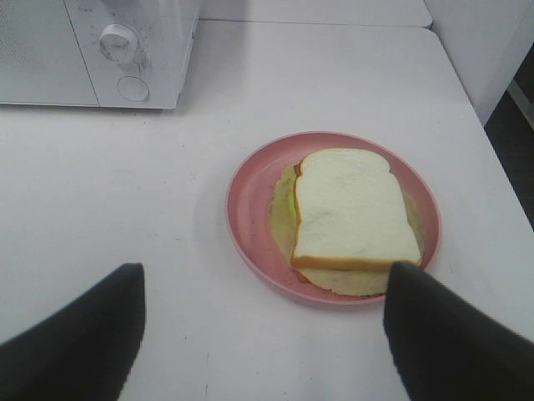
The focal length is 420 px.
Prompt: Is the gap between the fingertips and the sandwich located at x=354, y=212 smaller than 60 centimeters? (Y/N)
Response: Y

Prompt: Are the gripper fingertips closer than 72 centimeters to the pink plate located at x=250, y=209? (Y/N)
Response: Y

